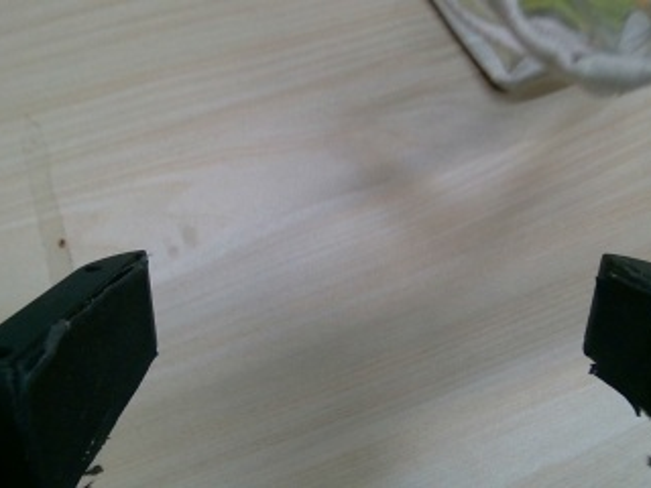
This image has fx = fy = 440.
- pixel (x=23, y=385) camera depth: 57 mm.
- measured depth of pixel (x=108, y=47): 215 mm.
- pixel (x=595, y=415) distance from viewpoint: 161 mm.
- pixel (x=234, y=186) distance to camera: 191 mm.
